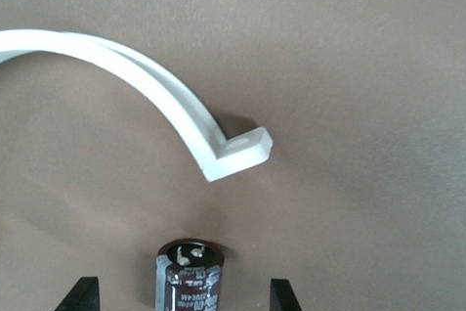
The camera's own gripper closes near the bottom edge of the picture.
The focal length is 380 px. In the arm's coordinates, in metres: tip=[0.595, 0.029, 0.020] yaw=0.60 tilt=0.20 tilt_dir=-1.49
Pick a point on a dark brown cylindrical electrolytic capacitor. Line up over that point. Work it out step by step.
Dark brown cylindrical electrolytic capacitor: at (190, 265)
Where the gripper would land: (183, 305)
Offset right in the image ≈ 0.002 m
Offset up in the image ≈ 0.018 m
Image right, in the arm's axes = (cos(yaw), sin(yaw)) = (cos(0.60), sin(0.60)) = (0.825, 0.565)
Image up, in the arm's axes = (-sin(yaw), cos(yaw)) = (-0.565, 0.825)
Move = offset right × image right + offset up × image up = 0.002 × (0.825, 0.565) + 0.018 × (-0.565, 0.825) = (-0.009, 0.016) m
Target = tip + move = (0.595, 0.029) + (-0.009, 0.016) = (0.586, 0.045) m
Length of the move = √((-0.009)² + 0.016²) = 0.018 m
Lined up already (within 0.02 m)? 0.018 < 0.02, so yes
